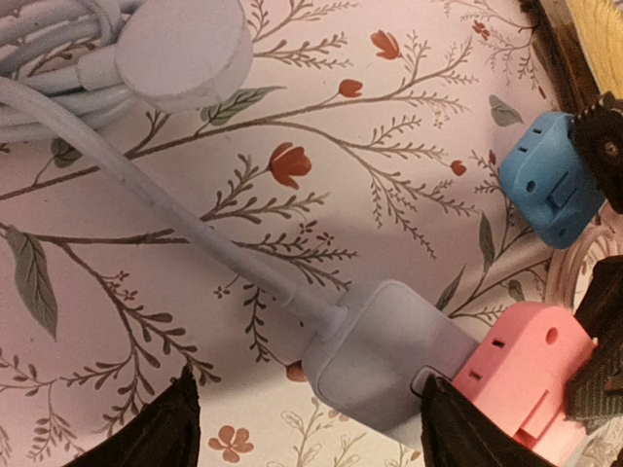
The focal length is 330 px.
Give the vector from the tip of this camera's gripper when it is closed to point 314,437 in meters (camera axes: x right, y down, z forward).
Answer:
(0.002, 0.031, 0.021)

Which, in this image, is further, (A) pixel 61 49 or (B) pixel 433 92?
(B) pixel 433 92

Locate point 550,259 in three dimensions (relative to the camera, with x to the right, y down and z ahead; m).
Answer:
(0.149, 0.019, 0.167)

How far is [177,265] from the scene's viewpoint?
0.331 feet

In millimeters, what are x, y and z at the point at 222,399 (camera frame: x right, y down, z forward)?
(-30, 60, 104)

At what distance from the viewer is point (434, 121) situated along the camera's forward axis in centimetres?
13.7

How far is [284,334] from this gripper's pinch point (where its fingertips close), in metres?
0.03

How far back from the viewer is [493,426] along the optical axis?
61mm

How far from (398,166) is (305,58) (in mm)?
57

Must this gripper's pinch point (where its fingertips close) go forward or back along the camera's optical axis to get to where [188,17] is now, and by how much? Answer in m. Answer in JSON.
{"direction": "back", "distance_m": 0.029}

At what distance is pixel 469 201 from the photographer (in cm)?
14.2

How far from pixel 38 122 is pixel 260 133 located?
8.1cm

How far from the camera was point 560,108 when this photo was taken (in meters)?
0.18

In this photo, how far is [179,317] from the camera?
10.1cm

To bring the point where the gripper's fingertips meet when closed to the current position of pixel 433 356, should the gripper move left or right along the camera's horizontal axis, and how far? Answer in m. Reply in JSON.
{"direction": "right", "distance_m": 0.041}

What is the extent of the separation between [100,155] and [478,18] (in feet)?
0.69

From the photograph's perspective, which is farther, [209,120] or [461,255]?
[461,255]

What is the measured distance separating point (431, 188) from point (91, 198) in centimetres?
13.1

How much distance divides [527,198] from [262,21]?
14.2 cm

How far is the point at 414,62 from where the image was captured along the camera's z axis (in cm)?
13.5

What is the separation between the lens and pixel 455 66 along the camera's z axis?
0.474 ft

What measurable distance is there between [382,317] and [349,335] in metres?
0.01

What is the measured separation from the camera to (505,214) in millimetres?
152

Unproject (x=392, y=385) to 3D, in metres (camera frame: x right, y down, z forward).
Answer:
(0.026, 0.049, 0.094)

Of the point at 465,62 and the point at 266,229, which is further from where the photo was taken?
the point at 465,62
